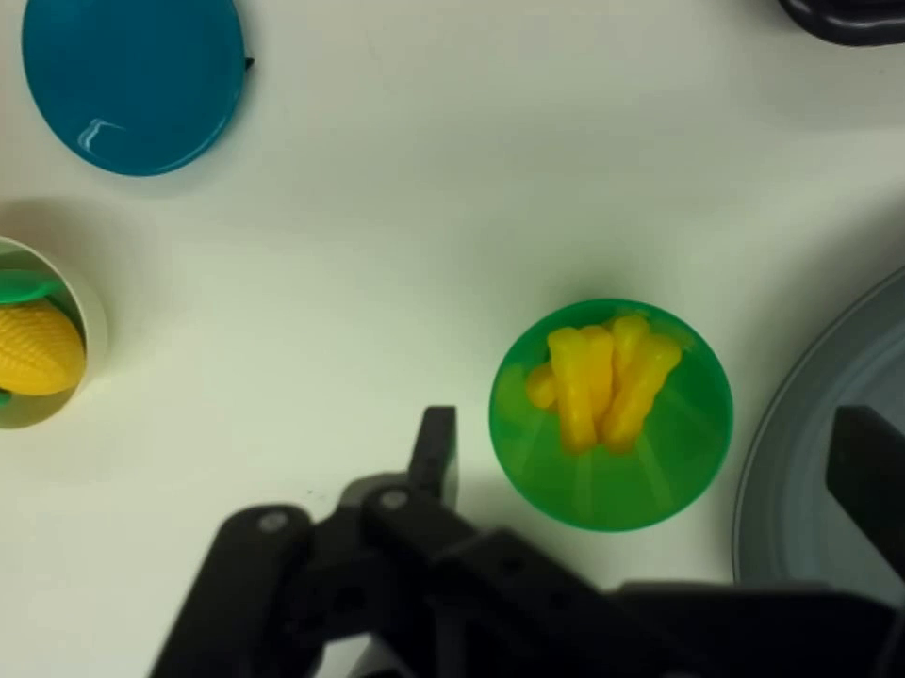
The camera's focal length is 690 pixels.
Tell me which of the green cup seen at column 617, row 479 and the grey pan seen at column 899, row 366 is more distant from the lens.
The grey pan is further away.

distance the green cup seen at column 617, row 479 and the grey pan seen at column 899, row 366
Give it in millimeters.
I'd say 130 millimeters.

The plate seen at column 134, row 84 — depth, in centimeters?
Its depth is about 28.9 centimeters.

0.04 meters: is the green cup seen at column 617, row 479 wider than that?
Yes.

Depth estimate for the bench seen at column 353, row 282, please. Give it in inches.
It's about 11.8 inches away.

